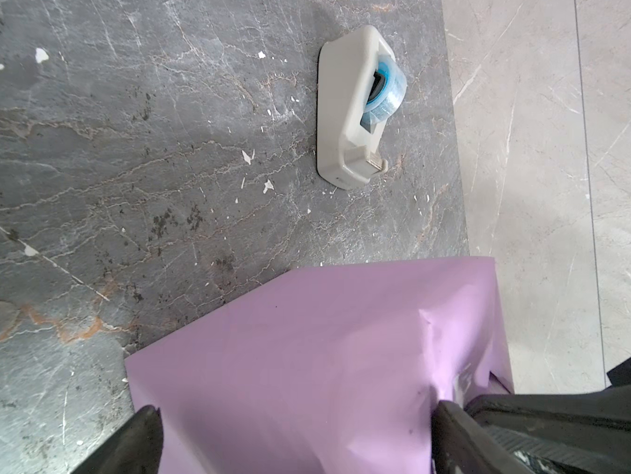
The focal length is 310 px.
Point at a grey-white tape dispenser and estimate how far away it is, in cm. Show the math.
Location: (354, 120)
Opposite edges: (316, 107), (397, 108)
Size in pixels = √((397 − 316)² + (108 − 107)²) = 81 px
Physical size ≈ 6.6 cm
Distance from the camera = focal length × physical size ÷ size in pixels = 310 × 6.6 ÷ 81 = 25.3 cm
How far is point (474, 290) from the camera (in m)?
0.13
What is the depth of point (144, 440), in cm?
8.8
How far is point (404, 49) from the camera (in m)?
0.43
